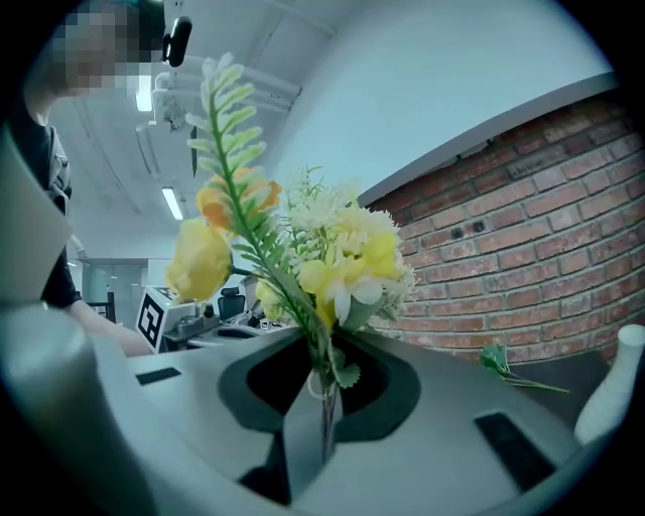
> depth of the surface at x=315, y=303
about 8.7 cm
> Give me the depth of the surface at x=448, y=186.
about 39.6 cm
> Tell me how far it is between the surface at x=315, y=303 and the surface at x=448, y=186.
about 58.8 cm
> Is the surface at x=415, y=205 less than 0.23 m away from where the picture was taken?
no
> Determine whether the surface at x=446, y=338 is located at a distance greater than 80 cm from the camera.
no
